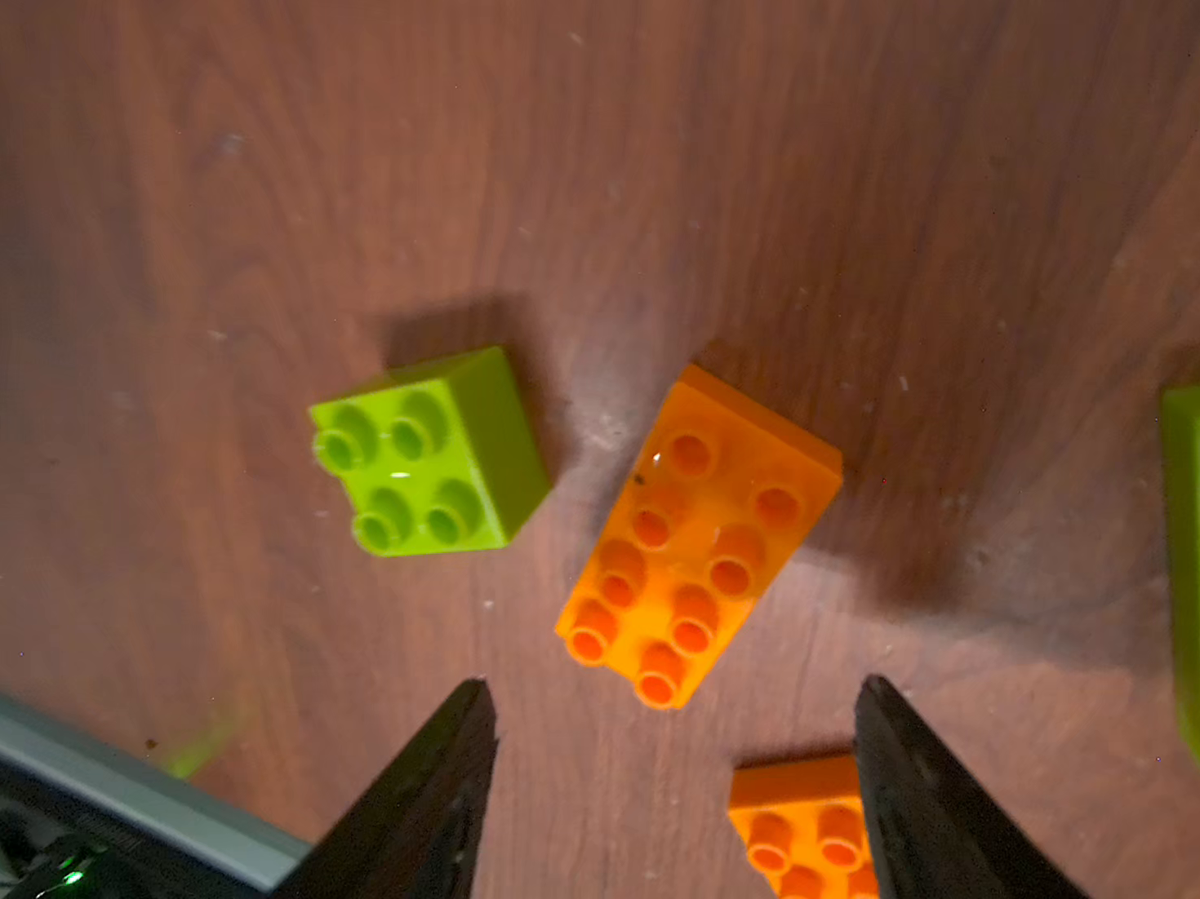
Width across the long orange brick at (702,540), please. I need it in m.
0.031 m
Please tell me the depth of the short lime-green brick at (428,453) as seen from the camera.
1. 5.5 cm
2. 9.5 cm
2
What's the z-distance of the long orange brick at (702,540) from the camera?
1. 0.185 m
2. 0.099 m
2
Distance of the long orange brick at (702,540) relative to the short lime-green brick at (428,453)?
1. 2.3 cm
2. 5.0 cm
2
